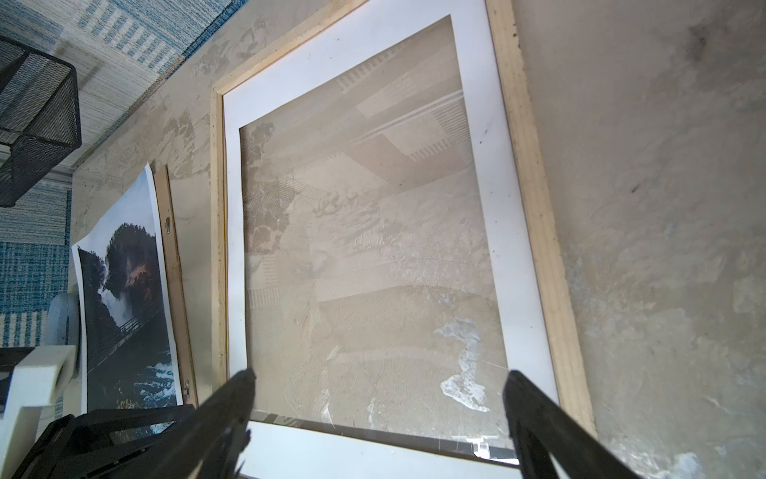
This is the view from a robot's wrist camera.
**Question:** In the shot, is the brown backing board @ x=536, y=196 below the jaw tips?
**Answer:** No.

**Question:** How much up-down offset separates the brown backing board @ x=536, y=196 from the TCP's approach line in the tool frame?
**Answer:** I'd say 0.030 meters up.

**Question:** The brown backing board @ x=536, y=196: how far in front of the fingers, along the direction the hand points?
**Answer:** Approximately 0.106 meters.

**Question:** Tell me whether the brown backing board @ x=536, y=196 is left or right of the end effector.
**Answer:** I'm going with right.

